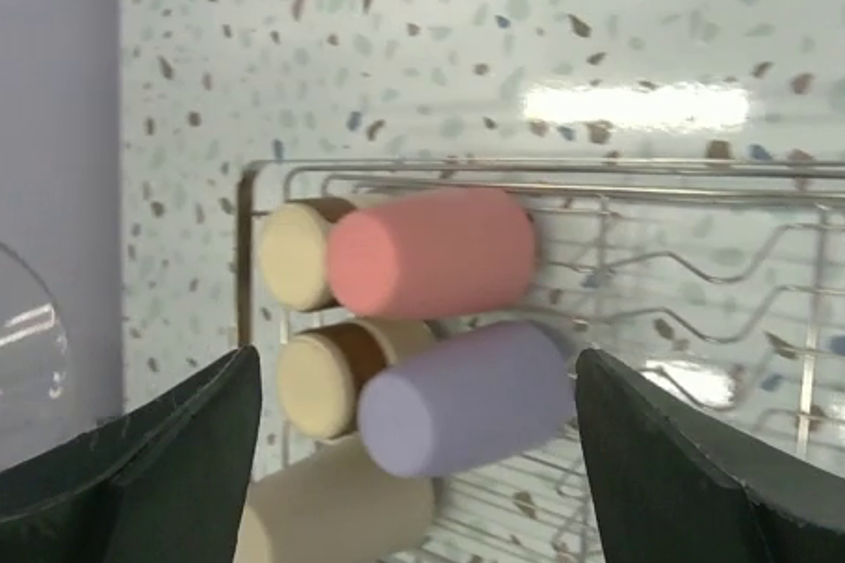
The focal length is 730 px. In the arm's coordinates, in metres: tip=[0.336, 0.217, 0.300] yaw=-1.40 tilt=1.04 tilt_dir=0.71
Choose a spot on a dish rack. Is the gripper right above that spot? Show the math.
Dish rack: at (810, 300)
Spot straight below the gripper: (798, 296)
Error right in the image ≈ 0.006 m
Error up in the image ≈ -0.001 m
Image right, in the arm's axes = (cos(yaw), sin(yaw)) = (cos(-1.40), sin(-1.40)) = (0.170, -0.985)
Image up, in the arm's axes = (-sin(yaw), cos(yaw)) = (0.985, 0.170)
Move = error right × image right + error up × image up = 0.006 × (0.170, -0.985) + (-0.001) × (0.985, 0.170) = (0.000, -0.006) m
Goal = tip + move = (0.336, 0.217) + (0.000, -0.006) = (0.336, 0.211) m
Distance to move = √(0.000² + (-0.006)²) = 0.006 m
Lined up (within 0.02 m)? 0.006 < 0.02, so yes
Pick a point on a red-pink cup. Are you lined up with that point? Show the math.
Red-pink cup: at (435, 253)
Spot straight below the gripper: (798, 296)
Error right in the image ≈ -0.138 m
Error up in the image ≈ 0.021 m
Image right, in the arm's axes = (cos(yaw), sin(yaw)) = (cos(-1.40), sin(-1.40)) = (0.170, -0.985)
Image up, in the arm's axes = (-sin(yaw), cos(yaw)) = (0.985, 0.170)
Move = error right × image right + error up × image up = -0.138 × (0.170, -0.985) + 0.021 × (0.985, 0.170) = (-0.003, 0.140) m
Goal = tip + move = (0.336, 0.217) + (-0.003, 0.140) = (0.333, 0.357) m
Distance to move = √((-0.003)² + 0.140²) = 0.140 m
Lined up (within 0.02 m)? 0.140 ≥ 0.02, so no
